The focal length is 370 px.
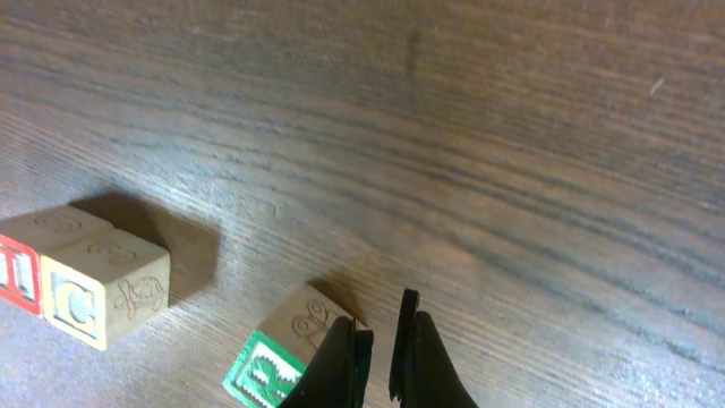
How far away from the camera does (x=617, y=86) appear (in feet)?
0.289

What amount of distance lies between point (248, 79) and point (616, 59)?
10.2 centimetres

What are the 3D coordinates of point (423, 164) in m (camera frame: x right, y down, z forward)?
(0.019, -0.011, 0.108)

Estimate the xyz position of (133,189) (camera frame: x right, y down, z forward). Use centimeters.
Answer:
(-9.1, -0.5, 14.7)

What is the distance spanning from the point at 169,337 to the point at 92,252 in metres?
0.053

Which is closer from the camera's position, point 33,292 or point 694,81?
point 694,81

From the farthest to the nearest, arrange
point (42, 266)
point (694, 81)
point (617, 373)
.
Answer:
1. point (42, 266)
2. point (617, 373)
3. point (694, 81)

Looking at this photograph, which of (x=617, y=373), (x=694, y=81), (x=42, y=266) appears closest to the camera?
(x=694, y=81)

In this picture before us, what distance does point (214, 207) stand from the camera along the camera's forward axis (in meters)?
0.137

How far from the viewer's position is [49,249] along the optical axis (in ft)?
0.432

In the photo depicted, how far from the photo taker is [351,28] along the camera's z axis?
104 mm

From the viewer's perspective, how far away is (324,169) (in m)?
0.118

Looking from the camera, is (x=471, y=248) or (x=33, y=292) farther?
(x=33, y=292)

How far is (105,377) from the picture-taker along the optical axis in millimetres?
190

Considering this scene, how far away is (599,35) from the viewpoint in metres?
0.086

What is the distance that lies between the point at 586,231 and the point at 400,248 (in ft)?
0.171

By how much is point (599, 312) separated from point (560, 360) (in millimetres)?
20

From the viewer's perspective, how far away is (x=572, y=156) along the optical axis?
95mm

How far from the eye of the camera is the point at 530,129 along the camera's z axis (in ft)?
0.317

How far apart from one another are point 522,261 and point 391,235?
0.039m

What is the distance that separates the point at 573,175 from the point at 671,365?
6.1cm

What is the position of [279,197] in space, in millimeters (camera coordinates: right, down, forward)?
(-27, -2, 127)
